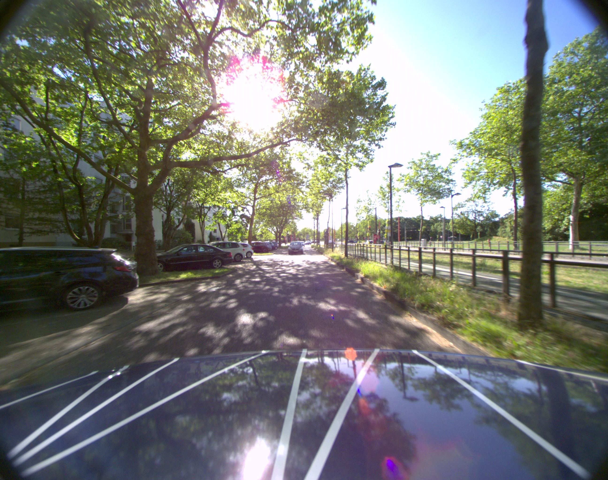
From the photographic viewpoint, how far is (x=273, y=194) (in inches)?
997

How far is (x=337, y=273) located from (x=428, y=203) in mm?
24102

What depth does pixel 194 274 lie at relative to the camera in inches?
397

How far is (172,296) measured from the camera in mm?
6738

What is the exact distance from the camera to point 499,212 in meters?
45.5

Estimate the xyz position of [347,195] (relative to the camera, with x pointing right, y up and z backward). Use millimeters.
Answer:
(3023, 3319, -15189)

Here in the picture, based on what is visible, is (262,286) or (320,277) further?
(320,277)

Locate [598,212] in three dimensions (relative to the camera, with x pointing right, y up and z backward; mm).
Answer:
(40214, 4065, -29251)

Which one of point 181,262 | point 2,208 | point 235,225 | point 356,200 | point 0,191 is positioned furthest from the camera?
point 356,200

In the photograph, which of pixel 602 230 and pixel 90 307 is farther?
pixel 602 230

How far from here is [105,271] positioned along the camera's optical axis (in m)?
5.19

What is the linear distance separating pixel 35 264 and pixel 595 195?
165 feet

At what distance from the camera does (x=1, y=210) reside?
56.7ft

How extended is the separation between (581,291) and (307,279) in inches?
329

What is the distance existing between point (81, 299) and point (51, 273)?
2.60ft

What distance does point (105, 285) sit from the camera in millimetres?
5104

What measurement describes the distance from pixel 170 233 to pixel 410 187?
2943 cm

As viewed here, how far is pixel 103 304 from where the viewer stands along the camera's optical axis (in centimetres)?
505

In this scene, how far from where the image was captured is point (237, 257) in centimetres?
1630

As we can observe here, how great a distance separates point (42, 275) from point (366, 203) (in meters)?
48.8

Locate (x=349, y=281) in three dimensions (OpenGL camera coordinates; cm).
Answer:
(178, -155, -850)

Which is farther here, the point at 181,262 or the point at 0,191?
the point at 0,191

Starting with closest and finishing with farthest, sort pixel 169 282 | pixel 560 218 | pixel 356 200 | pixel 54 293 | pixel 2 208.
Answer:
1. pixel 54 293
2. pixel 169 282
3. pixel 2 208
4. pixel 560 218
5. pixel 356 200
